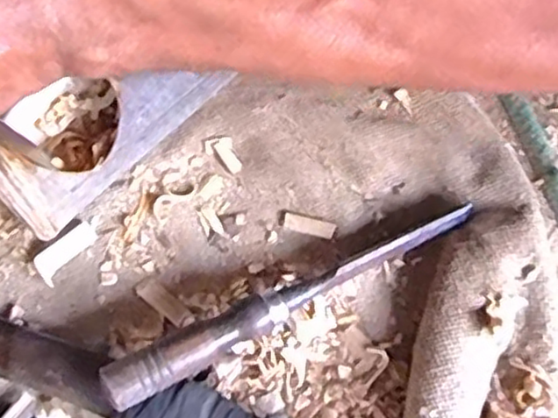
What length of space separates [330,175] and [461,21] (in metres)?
0.22

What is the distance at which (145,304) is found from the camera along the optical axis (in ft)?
1.38

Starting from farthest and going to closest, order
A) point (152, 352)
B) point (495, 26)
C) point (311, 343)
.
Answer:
point (311, 343) > point (152, 352) > point (495, 26)

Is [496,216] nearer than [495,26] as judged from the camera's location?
No

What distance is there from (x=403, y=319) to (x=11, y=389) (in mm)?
236

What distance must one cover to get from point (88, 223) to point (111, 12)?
19.9 cm

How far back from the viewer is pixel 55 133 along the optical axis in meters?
0.42

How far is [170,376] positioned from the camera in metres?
0.38

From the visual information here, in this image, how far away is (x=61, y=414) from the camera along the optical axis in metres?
0.40

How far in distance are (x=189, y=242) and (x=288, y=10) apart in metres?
0.22

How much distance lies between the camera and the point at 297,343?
0.42 meters

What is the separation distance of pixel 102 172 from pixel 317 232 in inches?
5.45

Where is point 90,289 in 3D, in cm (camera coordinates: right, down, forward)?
(-11.7, 5.0, 42.1)

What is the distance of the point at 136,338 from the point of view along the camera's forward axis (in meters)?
0.41

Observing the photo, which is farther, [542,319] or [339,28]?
[542,319]

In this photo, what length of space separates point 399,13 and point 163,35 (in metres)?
0.09

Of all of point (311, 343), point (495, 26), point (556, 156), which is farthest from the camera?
point (556, 156)

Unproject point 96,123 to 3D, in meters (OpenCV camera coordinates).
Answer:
(-0.119, -0.055, 0.437)

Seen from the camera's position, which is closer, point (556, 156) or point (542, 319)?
point (542, 319)

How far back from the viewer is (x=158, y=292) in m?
0.42

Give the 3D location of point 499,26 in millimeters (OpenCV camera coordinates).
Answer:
(73, -61, 238)

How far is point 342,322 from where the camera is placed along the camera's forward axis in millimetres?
420

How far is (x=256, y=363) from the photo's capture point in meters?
0.41
